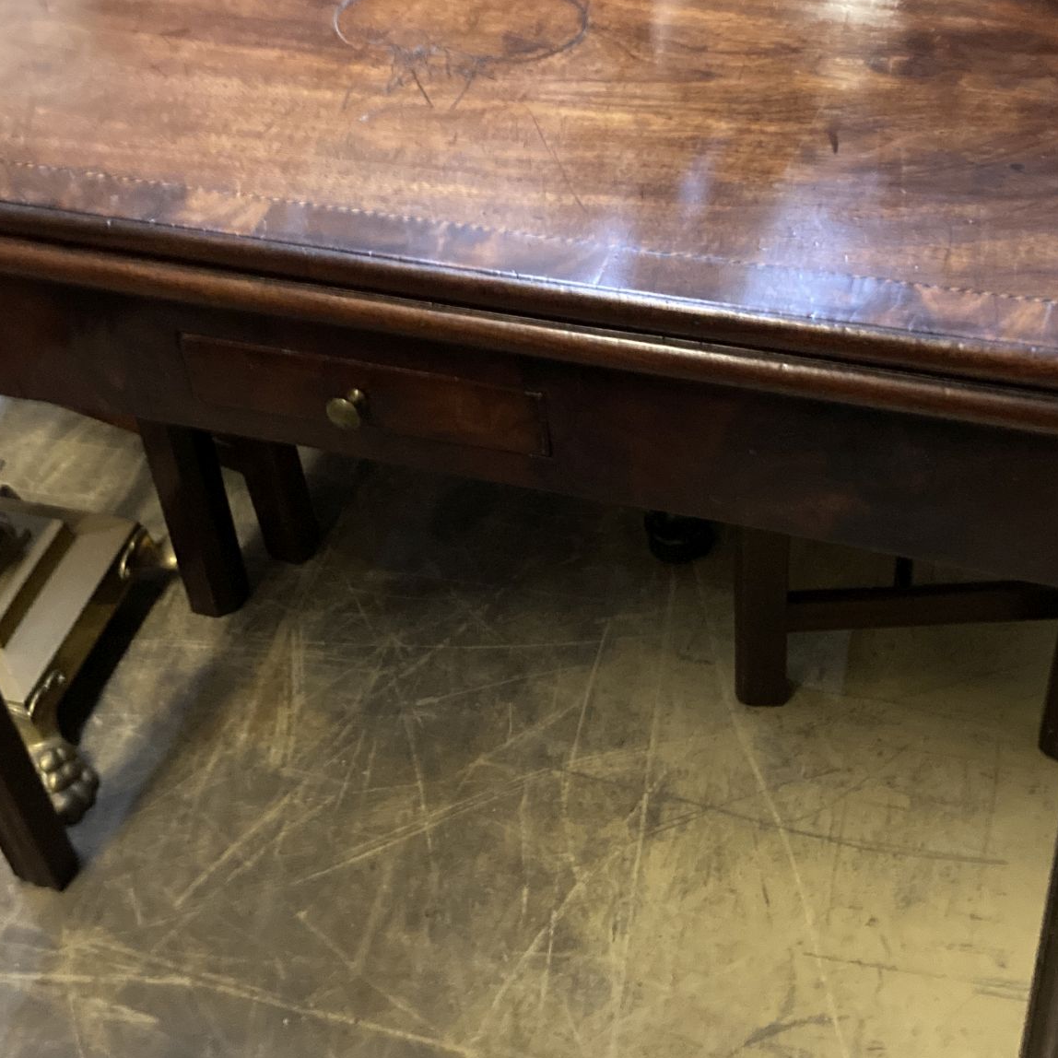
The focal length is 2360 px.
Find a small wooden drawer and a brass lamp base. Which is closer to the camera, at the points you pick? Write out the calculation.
Small wooden drawer: at (365, 394), depth ~ 117.0 cm
Brass lamp base: at (4, 608), depth ~ 177.1 cm
Compare the depths: 117.0 < 177.1
Answer: small wooden drawer
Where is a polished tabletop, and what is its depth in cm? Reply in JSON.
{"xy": [584, 101], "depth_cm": 117.8}
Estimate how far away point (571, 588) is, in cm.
183.4
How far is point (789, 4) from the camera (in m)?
1.228
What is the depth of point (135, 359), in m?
1.213
